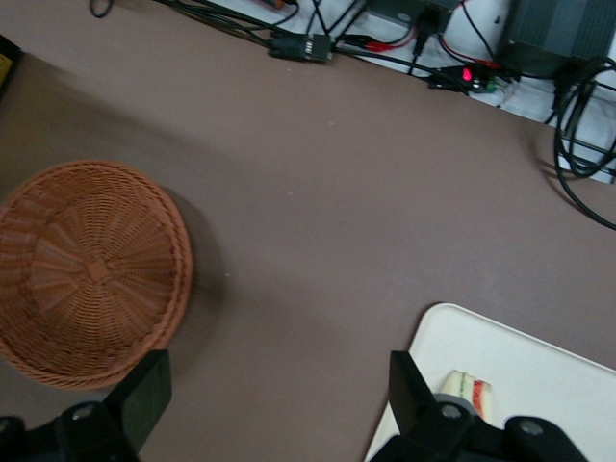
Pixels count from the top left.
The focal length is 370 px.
tray visible: Yes.
shift to point the fingers at the sandwich at (469, 390): 0.210 m right, 0.186 m down.
